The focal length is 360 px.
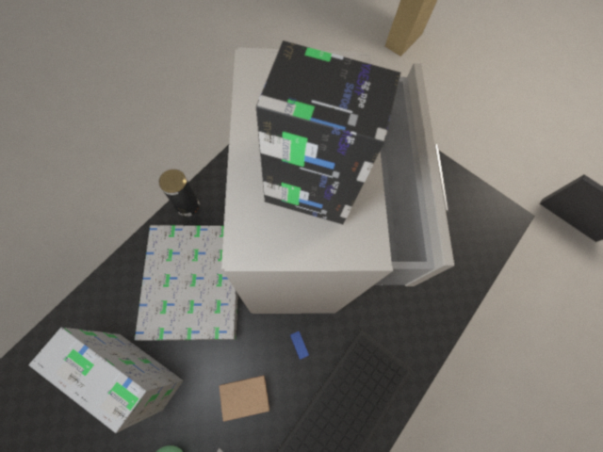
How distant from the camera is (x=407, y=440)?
52.45 inches

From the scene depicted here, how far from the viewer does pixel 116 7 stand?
1954mm

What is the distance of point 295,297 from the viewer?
0.543 m

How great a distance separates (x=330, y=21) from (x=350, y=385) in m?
1.966

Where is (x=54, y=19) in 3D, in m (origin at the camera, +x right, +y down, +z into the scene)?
(-1.311, -1.096, 1.900)

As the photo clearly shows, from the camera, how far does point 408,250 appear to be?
1.567ft

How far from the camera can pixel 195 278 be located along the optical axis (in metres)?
0.730

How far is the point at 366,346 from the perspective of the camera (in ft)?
2.403

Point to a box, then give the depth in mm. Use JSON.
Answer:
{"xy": [186, 286], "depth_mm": 724}

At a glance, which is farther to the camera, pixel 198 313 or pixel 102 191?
pixel 102 191

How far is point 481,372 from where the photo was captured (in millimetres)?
1429

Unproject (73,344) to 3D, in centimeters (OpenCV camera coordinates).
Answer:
(-33.1, 17.2, 52.1)

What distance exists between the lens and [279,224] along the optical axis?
0.388 meters

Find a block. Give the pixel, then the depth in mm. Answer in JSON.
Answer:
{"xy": [299, 345], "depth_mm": 730}

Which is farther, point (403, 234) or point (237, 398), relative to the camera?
point (237, 398)

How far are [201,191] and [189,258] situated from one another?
178 mm

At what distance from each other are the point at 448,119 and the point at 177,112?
1.364m

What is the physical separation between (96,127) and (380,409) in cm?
171.4

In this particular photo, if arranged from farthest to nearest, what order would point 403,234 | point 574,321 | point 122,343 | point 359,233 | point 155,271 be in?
point 574,321, point 155,271, point 122,343, point 403,234, point 359,233
